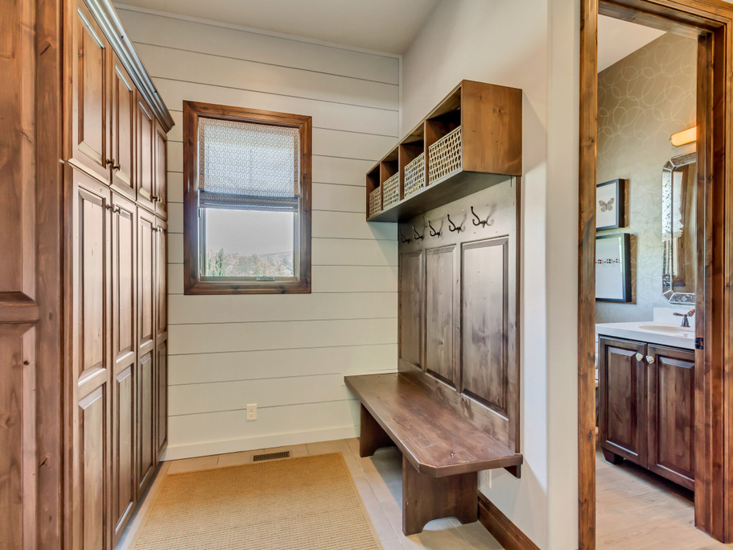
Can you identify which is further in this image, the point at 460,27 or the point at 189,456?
the point at 189,456

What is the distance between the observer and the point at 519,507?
67.9 inches

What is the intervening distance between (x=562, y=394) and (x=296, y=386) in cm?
190

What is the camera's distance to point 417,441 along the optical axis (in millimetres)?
1800

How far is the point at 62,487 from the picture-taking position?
1.29m

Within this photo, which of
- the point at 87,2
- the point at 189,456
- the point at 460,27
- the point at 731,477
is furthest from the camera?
the point at 189,456

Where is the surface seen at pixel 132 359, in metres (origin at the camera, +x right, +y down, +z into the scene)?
(-1.12, 0.40, 1.91)

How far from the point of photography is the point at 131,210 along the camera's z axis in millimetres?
1896

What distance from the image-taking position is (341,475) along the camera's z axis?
2.45 metres

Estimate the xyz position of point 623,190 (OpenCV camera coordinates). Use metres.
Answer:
(2.02, -0.66, 3.04)

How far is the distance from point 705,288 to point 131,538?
9.65 ft

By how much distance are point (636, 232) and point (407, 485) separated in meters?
2.53

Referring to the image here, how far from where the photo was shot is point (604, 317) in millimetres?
3251

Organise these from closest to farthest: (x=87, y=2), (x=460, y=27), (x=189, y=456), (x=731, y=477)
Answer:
1. (x=87, y=2)
2. (x=731, y=477)
3. (x=460, y=27)
4. (x=189, y=456)

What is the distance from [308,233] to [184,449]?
5.62ft

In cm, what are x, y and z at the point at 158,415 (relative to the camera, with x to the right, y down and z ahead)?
(-128, 86, 246)

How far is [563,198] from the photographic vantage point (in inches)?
62.4

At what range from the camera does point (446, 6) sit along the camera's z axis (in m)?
2.43

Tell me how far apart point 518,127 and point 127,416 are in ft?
7.23

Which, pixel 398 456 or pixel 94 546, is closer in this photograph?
pixel 94 546

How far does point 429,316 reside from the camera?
2585mm

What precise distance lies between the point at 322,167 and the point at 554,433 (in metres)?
2.28

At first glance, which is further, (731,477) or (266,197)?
(266,197)
